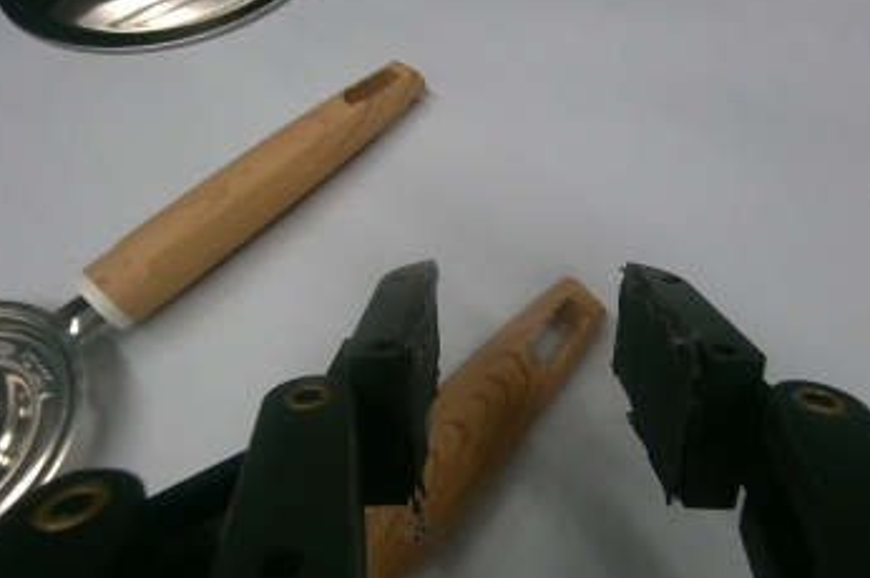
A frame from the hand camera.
Considering only the image's vertical axis, the way the steel scoop at x=13, y=373 lies from the wooden handle at x=192, y=234 is down.
direction to move the wooden handle at x=192, y=234 to reach the steel scoop at x=13, y=373, left or right: left
